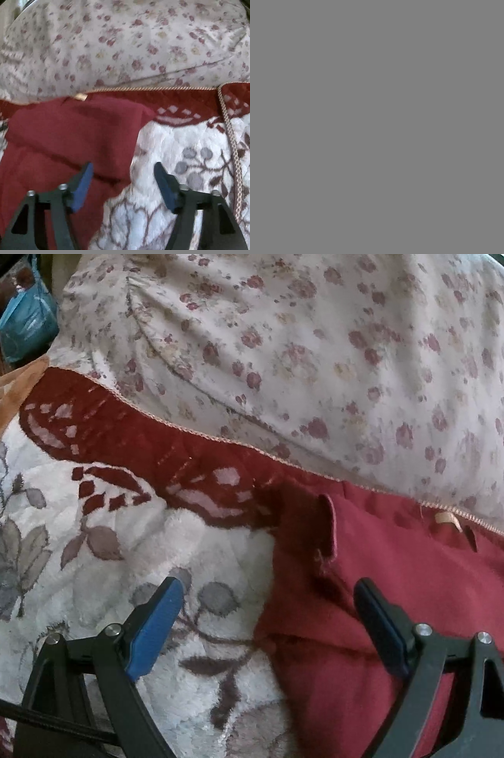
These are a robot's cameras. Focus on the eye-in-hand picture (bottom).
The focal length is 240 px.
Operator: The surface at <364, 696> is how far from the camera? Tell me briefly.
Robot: Close to 9.3 cm.
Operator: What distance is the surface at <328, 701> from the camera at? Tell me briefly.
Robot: 9.4 cm or so.
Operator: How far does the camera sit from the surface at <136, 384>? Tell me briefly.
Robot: 29.1 cm or so.
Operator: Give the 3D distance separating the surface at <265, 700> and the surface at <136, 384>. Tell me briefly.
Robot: Just about 39.1 cm.
